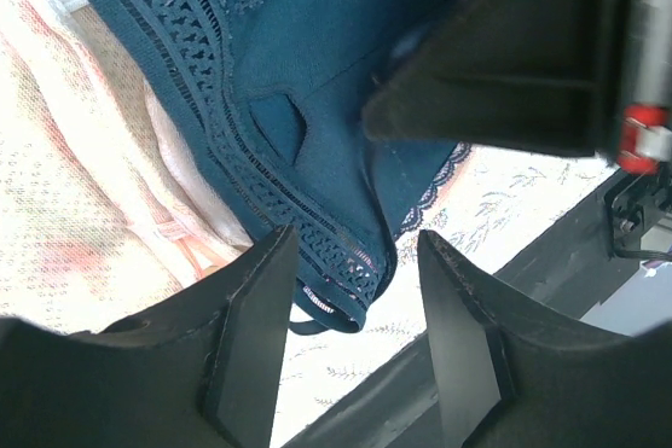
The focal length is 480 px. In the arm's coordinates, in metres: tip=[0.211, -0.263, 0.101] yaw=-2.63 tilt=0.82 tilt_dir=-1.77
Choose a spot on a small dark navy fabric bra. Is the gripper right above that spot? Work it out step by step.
Small dark navy fabric bra: at (261, 4)
Spot straight below the gripper: (296, 203)
Error right in the image ~ -0.009 m
Error up in the image ~ 0.072 m
Image right, in the arm's axes = (cos(yaw), sin(yaw)) = (cos(-2.63), sin(-2.63)) = (-0.872, -0.490)
Image up, in the arm's axes = (-sin(yaw), cos(yaw)) = (0.490, -0.872)
Move = error right * image right + error up * image up = -0.009 * (-0.872, -0.490) + 0.072 * (0.490, -0.872) = (0.043, -0.058) m
New position = tip + move = (0.211, -0.263) + (0.043, -0.058) = (0.254, -0.321) m
Distance to move = sqrt(0.043**2 + (-0.058)**2) = 0.072 m
Lined up (within 0.02 m)? 0.072 >= 0.02, so no
